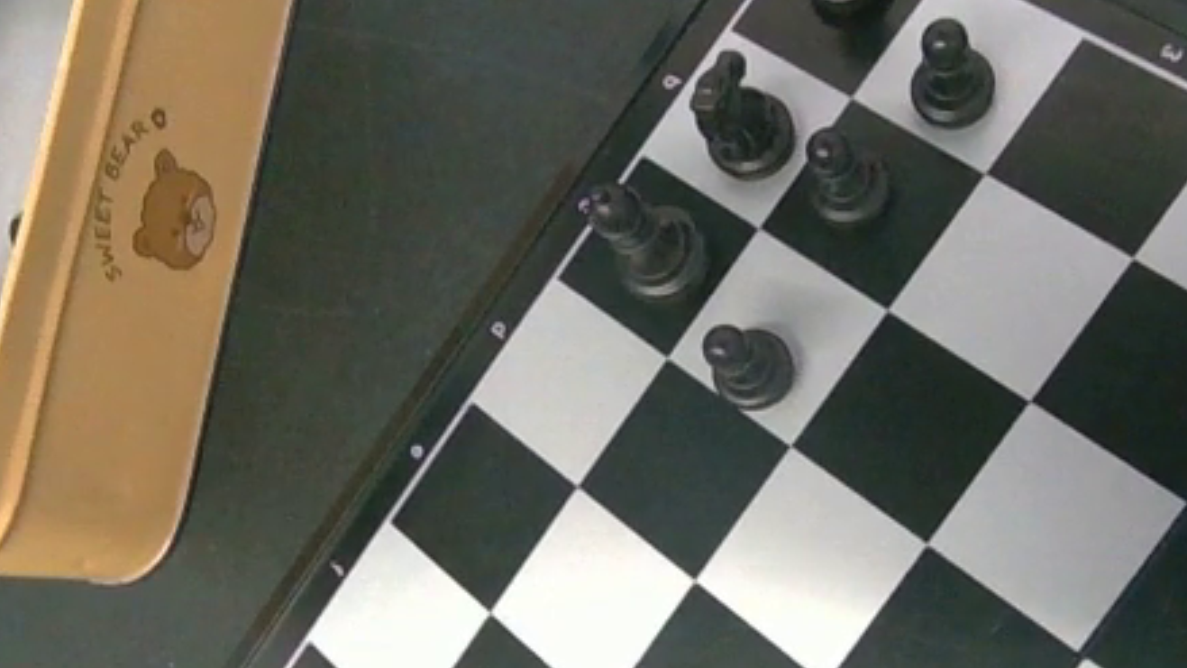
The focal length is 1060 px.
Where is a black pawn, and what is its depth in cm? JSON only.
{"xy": [958, 79], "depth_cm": 19.1}
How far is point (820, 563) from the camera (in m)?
0.196
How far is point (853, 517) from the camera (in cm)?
19.6
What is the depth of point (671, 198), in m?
0.217
